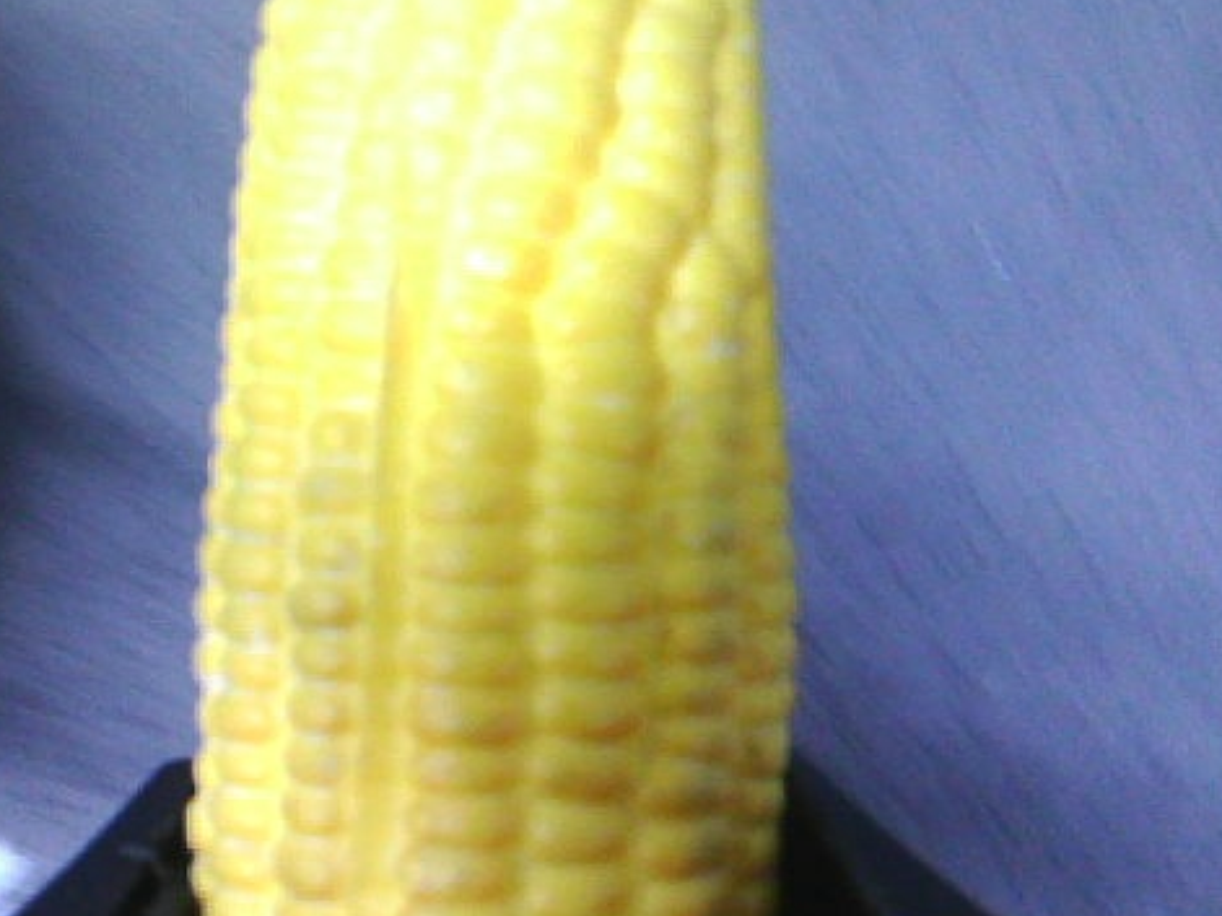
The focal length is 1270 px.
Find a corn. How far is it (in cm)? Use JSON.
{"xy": [499, 600], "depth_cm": 8.0}
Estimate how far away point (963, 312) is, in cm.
29.2
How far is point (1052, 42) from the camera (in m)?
0.306
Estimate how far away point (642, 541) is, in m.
0.084
